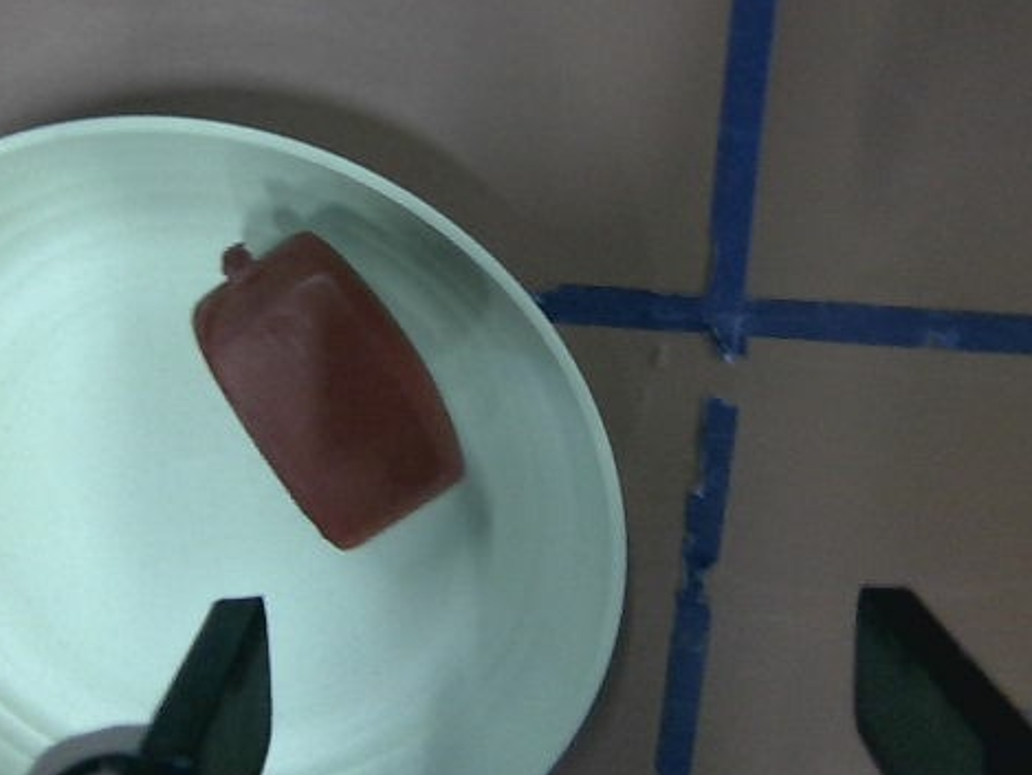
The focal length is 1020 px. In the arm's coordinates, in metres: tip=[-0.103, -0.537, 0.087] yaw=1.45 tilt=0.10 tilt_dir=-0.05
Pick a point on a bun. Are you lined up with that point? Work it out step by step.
Bun: at (328, 417)
Spot straight below the gripper: (529, 434)
Error right in the image ≈ -0.042 m
Error up in the image ≈ 0.017 m
Image right, in the arm's axes = (cos(yaw), sin(yaw)) = (cos(1.45), sin(1.45)) = (0.121, 0.993)
Image up, in the arm's axes = (-sin(yaw), cos(yaw)) = (-0.993, 0.121)
Move = error right * image right + error up * image up = -0.042 * (0.121, 0.993) + 0.017 * (-0.993, 0.121) = (-0.022, -0.040) m
Target = tip + move = (-0.103, -0.537) + (-0.022, -0.040) = (-0.125, -0.577) m
Distance to move = sqrt((-0.022)^2 + (-0.040)^2) = 0.046 m
Lined up (within 0.02 m)? 0.046 >= 0.02, so no
